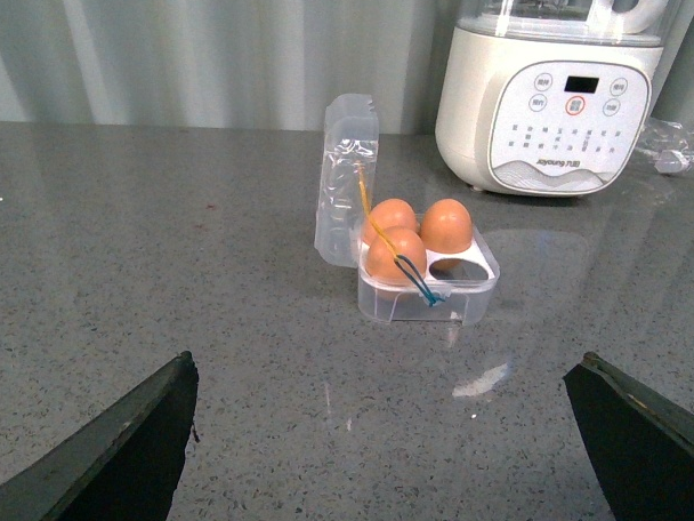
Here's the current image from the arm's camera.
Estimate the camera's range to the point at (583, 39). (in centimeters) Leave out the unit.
44.2

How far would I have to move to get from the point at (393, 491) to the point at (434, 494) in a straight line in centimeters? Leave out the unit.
2.0

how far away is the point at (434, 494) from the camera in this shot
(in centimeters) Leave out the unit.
21.3

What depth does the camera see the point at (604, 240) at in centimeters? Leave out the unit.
45.6

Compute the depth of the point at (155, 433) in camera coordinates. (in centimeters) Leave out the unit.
8.0

